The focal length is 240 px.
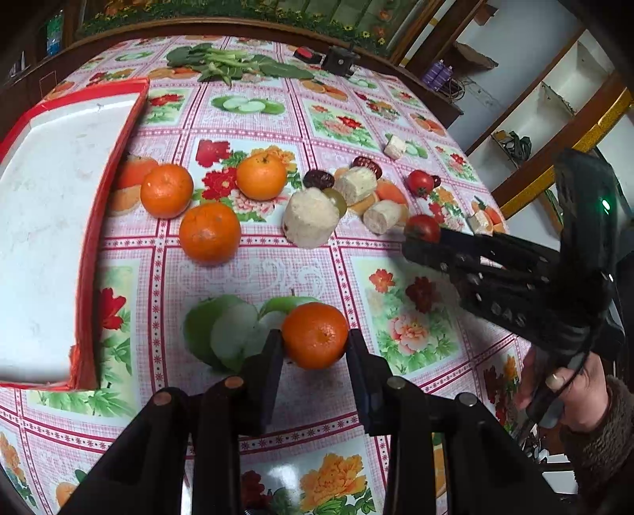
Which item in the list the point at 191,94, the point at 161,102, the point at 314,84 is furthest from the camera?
the point at 314,84

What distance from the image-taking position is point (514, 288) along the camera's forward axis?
0.094 m

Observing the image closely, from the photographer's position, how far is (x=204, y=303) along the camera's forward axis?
12.8 cm

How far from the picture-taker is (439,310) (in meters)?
0.196

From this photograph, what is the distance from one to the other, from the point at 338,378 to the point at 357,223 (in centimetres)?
12.5

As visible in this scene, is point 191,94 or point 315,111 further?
point 315,111

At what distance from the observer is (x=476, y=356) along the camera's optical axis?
0.621 feet

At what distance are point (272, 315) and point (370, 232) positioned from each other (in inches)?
4.45

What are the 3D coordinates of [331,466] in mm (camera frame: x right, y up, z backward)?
(10, -112, -108)

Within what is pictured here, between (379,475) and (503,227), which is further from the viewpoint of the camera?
(503,227)

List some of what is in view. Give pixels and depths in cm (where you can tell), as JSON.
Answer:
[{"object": "tomato", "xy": [422, 228], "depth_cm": 16.6}, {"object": "red tray", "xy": [111, 166]}, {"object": "orange tangerine", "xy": [315, 335], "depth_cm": 10.6}]

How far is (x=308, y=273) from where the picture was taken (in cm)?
16.2

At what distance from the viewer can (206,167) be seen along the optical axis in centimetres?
16.7

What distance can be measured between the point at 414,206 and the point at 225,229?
0.688 ft

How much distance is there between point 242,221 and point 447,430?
0.534 ft

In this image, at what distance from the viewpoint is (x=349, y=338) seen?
0.112 meters

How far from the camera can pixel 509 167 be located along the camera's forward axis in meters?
0.940

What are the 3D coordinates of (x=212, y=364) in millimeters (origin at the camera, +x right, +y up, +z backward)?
(-54, -49, -116)
